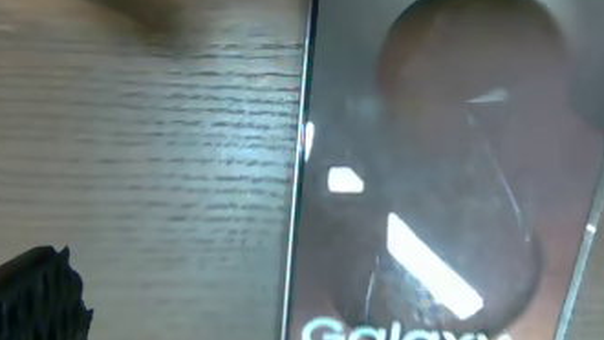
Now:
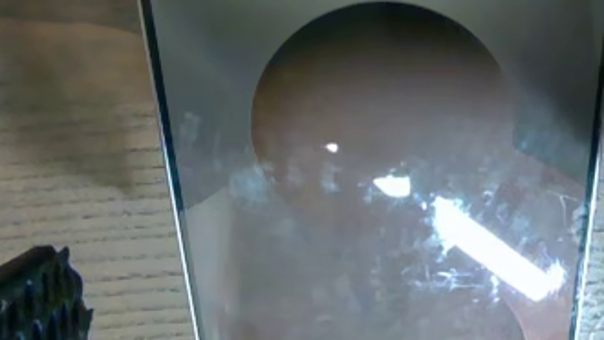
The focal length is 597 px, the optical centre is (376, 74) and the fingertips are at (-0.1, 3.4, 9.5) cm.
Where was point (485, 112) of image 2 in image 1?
[549, 73]
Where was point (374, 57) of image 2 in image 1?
[476, 23]
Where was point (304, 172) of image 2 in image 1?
[409, 101]
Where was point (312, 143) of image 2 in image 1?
[419, 80]
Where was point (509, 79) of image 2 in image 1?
[570, 51]
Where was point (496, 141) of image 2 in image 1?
[553, 95]
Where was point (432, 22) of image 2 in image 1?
[523, 2]
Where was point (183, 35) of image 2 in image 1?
out of view
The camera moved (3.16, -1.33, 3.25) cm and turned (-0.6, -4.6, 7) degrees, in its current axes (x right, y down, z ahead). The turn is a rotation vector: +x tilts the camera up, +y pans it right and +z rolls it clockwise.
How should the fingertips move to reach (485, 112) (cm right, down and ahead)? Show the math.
Same point in image 1: (549, 73)
Lens distortion: small
Corrected for the turn = (549, 73) rotated by (0.6, 4.6, -7) degrees = (600, 42)
Shift in x = 600 - 485 = 115 px
Pixels from centre = 600 - 376 = 224 px
Depth = (focal length * move right - pixels from centre * move ahead) / shift = (597 * 3.16 - 224 * 3.25) / 115 = (1886.52 - 728) / 115 = 1158.52 / 115 = 10.1 cm
Right of the camera = (x - centre x) * depth / focal length = (485 - 376) * 10.1 / 597 = 1.8 cm
Down from the camera = (y - centre y) * depth / focal length = (112 - 74) * 10.1 / 597 = 0.6 cm
From the fingertips = (right, down, depth) - fingertips = (1.8, 0.6, 10.1) - (-0.1, 3.4, 9.5) = (1.9, -2.8, 0.6) cm
Between the fingers? no
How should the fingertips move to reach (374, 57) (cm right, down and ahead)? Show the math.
Same point in image 1: (476, 23)
Lens distortion: small
Corrected for the turn = (476, 23) rotated by (0.6, 4.6, -7) degrees = (519, 1)
Shift in x = 519 - 374 = 145 px
Pixels from centre = 519 - 376 = 143 px
Depth = (focal length * move right - pixels from centre * move ahead) / shift = (597 * 3.16 - 143 * 3.25) / 145 = (1886.52 - 464.75) / 145 = 1421.77 / 145 = 9.8 cm
Right of the camera = (x - centre x) * depth / focal length = (374 - 376) * 9.8 / 597 = 0.0 cm
Down from the camera = (y - centre y) * depth / focal length = (57 - 74) * 9.8 / 597 = -0.3 cm
From the fingertips = (right, down, depth) - fingertips = (0.0, -0.3, 9.8) - (-0.1, 3.4, 9.5) = (0.1, -3.7, 0.3) cm
Between the fingers? no
